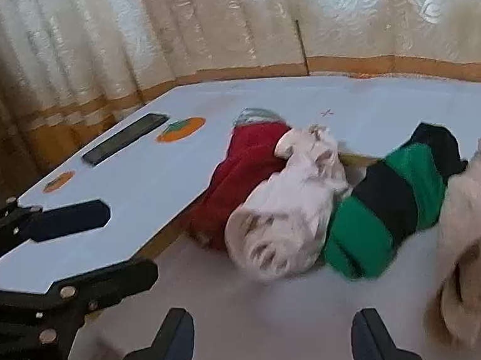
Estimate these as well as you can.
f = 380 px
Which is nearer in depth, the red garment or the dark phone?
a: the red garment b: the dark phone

a: the red garment

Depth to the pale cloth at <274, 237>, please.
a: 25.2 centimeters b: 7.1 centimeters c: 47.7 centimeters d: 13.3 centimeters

a: 25.2 centimeters

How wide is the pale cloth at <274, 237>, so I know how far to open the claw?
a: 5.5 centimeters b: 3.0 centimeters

a: 5.5 centimeters

